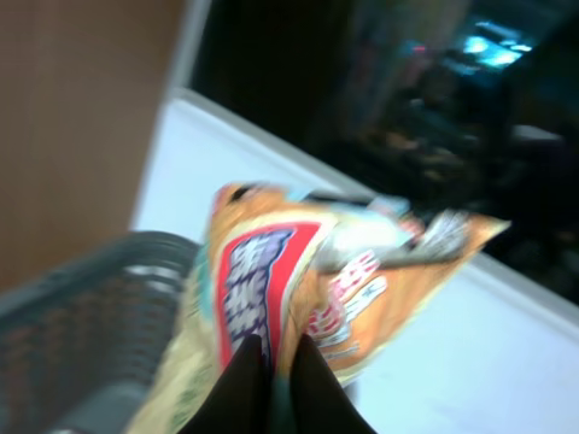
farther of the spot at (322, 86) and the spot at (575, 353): the spot at (322, 86)
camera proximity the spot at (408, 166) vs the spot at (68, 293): the spot at (68, 293)
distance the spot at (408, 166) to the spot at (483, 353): 11 inches
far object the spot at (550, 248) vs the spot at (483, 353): the spot at (550, 248)
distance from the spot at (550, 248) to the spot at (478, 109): 10 inches
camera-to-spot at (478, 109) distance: 23 inches
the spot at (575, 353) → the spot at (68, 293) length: 24 inches
